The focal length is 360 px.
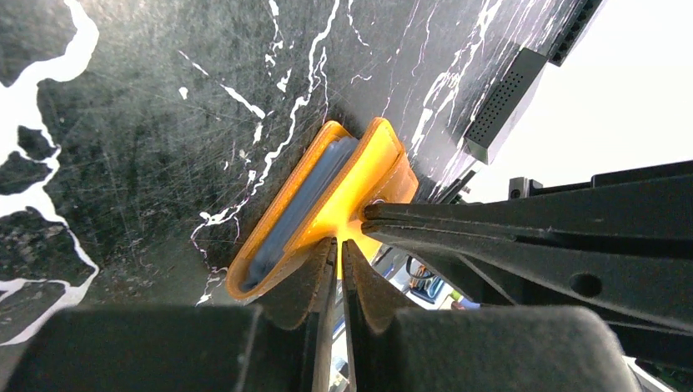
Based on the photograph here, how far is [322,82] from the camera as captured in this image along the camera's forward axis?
0.356 feet

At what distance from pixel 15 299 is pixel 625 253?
0.553 feet

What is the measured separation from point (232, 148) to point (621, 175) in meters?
0.151

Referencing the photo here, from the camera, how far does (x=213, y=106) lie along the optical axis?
80 millimetres

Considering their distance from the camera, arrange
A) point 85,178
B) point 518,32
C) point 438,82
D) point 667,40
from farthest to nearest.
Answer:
1. point 667,40
2. point 518,32
3. point 438,82
4. point 85,178

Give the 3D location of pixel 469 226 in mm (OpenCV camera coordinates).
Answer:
(47, 12, 137)

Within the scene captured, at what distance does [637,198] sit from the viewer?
4.81 inches

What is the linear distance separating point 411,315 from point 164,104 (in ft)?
0.201

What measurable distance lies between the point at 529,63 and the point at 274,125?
32.6 cm

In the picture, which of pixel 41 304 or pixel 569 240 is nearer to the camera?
pixel 41 304

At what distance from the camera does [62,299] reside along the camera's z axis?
76 millimetres

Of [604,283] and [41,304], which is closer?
[41,304]

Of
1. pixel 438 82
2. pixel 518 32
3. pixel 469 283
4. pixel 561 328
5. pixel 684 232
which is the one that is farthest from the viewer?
pixel 518 32

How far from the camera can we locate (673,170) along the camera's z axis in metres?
0.132

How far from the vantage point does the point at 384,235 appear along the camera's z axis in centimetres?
14.5

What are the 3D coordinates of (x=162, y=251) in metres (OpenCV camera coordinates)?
(-0.049, 0.015, 0.094)

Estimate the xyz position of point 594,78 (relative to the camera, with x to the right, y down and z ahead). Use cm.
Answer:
(41.9, -19.8, 61.0)

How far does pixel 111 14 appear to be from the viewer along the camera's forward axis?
53 millimetres

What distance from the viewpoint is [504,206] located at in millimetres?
137

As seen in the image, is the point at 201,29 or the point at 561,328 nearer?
the point at 561,328

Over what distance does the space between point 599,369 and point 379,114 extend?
0.137 meters

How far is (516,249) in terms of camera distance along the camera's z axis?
13.1cm

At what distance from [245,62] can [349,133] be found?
0.064 m
